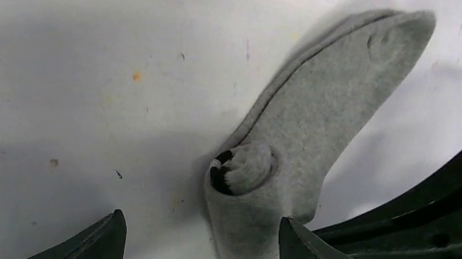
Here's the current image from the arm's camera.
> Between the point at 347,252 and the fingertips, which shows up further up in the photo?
the fingertips
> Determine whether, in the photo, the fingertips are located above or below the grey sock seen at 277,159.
below
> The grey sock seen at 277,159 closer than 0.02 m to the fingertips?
no
